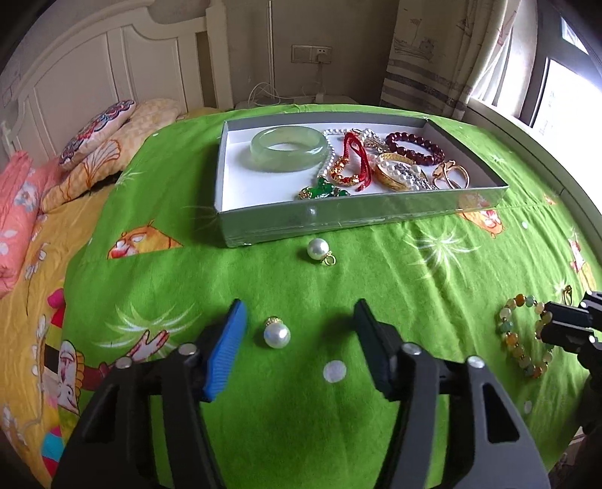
**Question:** What's the length of the vector from the shallow grey box at (339, 220) to the spot at (456, 256)? I need it in inches.
**Answer:** 4.0 in

**Question:** distance from camera to the shallow grey box at (339, 220)? I need it in inches.
**Answer:** 6.1 in

**Question:** Who's farther from the camera here, the green cartoon-print bedspread at (376, 286) or the pearl pendant at (277, 334)?
**Answer:** The green cartoon-print bedspread

**Question:** Give me the range from the camera to the spot at (332, 230). I need it in inches.
**Answer:** 6.4 in

**Question:** What's the range from the camera to the spot at (273, 141)? I need it in inches.
**Answer:** 9.3 in

